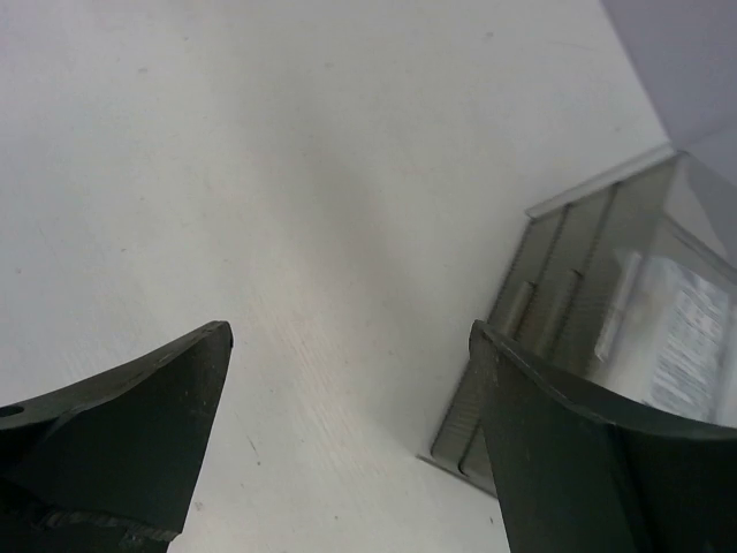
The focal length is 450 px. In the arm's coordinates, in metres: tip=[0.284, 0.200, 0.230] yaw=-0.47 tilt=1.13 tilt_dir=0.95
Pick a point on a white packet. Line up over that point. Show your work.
White packet: pixel (686, 334)
Spot straight below the gripper: (275, 361)
Offset right in the picture: about 0.229 m
Offset up in the picture: about 0.013 m
Picture right, in the arm's axes = (cos(yaw), sin(yaw)) = (cos(-0.47), sin(-0.47)) = (0.892, -0.453)
Picture up, in the arm's axes = (-sin(yaw), cos(yaw)) = (0.453, 0.892)
Move = offset right * picture right + offset up * picture up = 0.229 * (0.892, -0.453) + 0.013 * (0.453, 0.892) = (0.210, -0.092) m
Target = tip + move = (0.284, 0.200) + (0.210, -0.092) = (0.494, 0.108) m
Distance to move = sqrt(0.210^2 + (-0.092)^2) = 0.229 m
Already lined up (within 0.02 m)? 0.229 >= 0.02, so no
